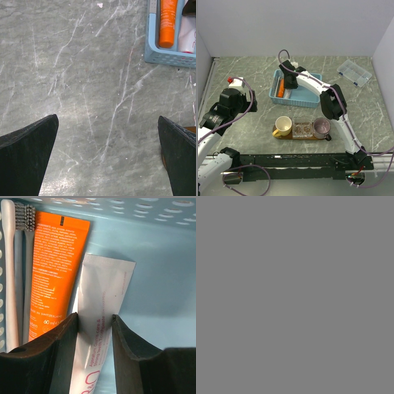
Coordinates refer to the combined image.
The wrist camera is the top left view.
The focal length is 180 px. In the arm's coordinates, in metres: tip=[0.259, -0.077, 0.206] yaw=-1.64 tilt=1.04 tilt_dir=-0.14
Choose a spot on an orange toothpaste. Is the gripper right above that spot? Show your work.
Orange toothpaste: at (168, 22)
Going straight down, the gripper lands at: (97, 122)
Offset right in the image ~ 0.132 m
Offset up in the image ~ 0.199 m
Image right, in the arm's axes = (cos(yaw), sin(yaw)) = (cos(-1.64), sin(-1.64)) = (-0.069, -0.998)
Image up, in the arm's axes = (-sin(yaw), cos(yaw)) = (0.998, -0.069)
Move = offset right * image right + offset up * image up = 0.132 * (-0.069, -0.998) + 0.199 * (0.998, -0.069) = (0.189, -0.145) m
Target = tip + move = (0.259, -0.077) + (0.189, -0.145) = (0.448, -0.222) m
Length of the move = sqrt(0.189**2 + (-0.145)**2) = 0.238 m
Lined up (within 0.02 m)? 0.238 >= 0.02, so no
